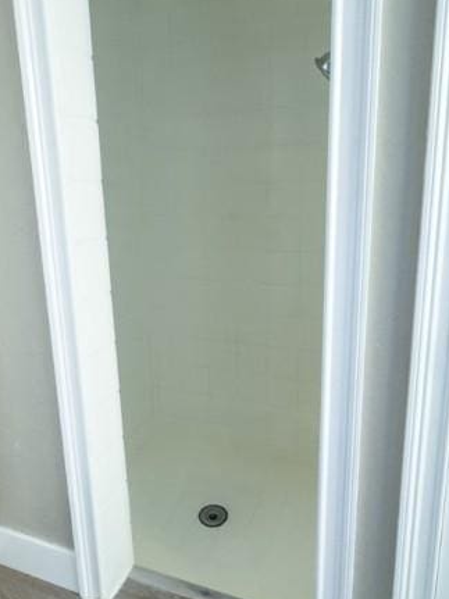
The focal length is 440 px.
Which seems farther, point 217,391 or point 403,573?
point 217,391

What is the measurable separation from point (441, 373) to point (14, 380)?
3.68 feet

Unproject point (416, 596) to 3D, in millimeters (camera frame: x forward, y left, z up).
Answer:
(983, -418, -642)

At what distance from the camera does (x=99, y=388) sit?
126 cm

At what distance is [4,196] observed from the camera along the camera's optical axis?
1.14m

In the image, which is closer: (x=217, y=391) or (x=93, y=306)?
(x=93, y=306)

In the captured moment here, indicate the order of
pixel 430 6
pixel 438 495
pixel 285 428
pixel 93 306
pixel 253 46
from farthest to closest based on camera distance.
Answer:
1. pixel 285 428
2. pixel 253 46
3. pixel 93 306
4. pixel 438 495
5. pixel 430 6

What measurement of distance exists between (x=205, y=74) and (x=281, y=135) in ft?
1.46

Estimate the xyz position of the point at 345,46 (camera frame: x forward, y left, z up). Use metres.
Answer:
(0.76, -0.22, 0.45)

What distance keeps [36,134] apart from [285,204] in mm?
1148

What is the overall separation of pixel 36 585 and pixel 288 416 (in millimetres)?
1201

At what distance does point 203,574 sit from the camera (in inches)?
63.8

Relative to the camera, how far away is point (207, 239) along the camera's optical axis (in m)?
2.09

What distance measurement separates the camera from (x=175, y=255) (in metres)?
2.17

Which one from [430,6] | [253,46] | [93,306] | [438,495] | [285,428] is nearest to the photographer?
[430,6]

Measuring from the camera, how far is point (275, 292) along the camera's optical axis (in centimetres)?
204

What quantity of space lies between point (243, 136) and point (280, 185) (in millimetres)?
268

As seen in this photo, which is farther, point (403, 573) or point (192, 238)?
point (192, 238)

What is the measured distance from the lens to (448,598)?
3.26 ft

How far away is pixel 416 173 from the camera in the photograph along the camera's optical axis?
0.78 meters

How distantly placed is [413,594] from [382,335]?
23.0 inches

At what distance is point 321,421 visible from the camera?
38.0 inches

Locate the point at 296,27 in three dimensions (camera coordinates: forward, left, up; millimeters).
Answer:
(1739, -296, 1114)
